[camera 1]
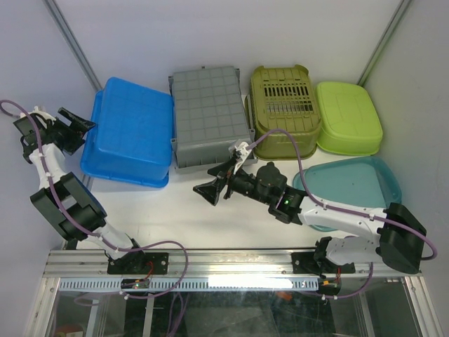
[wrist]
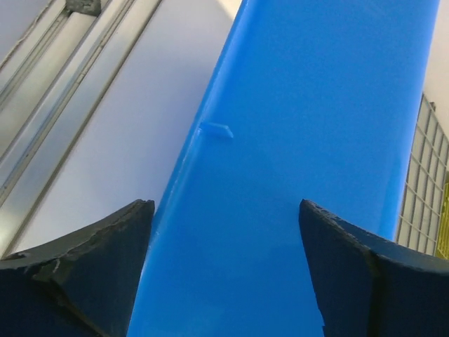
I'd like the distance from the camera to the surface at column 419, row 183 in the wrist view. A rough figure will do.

The surface at column 419, row 183 in the wrist view sits about 48 cm away.

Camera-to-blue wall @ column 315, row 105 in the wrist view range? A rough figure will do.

About 17 cm from the camera.

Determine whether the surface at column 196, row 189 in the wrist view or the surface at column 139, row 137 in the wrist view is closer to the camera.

The surface at column 196, row 189 in the wrist view.

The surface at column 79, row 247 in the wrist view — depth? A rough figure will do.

Approximately 8 cm.

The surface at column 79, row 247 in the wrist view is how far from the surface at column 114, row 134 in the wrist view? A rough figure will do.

22 cm or so.

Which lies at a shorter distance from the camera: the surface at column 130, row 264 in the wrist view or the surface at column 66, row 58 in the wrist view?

Should be the surface at column 130, row 264 in the wrist view.

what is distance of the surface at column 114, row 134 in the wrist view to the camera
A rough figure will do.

Roughly 28 cm.

